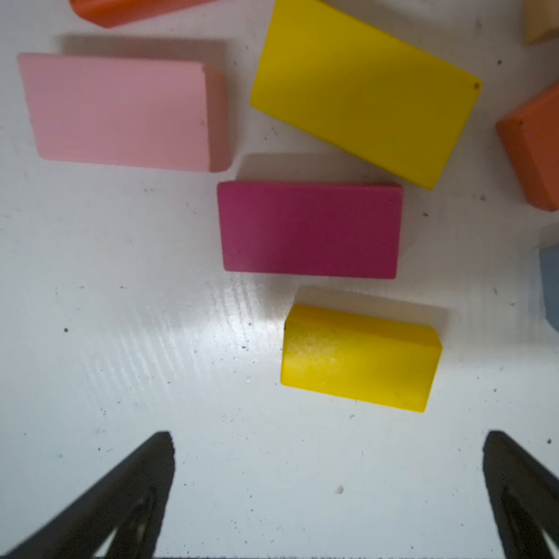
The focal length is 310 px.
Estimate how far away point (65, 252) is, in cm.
12.6
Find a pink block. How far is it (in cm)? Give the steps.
Location: (114, 111)
Edges: (28, 108), (227, 118)
Span in pixels = √((227 - 28)² + (118 - 108)²) = 199 px
True span ≈ 6.1 cm
Depth = focal length × true span / span in pixels = 310 × 6.1 / 199 = 9.5 cm
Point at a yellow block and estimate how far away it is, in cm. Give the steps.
Location: (344, 82)
Edges: (266, 44), (458, 135)
Span in pixels = √((458 - 266)² + (135 - 44)²) = 212 px
True span ≈ 6.1 cm
Depth = focal length × true span / span in pixels = 310 × 6.1 / 212 = 8.9 cm
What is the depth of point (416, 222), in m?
0.116
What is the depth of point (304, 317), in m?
0.122
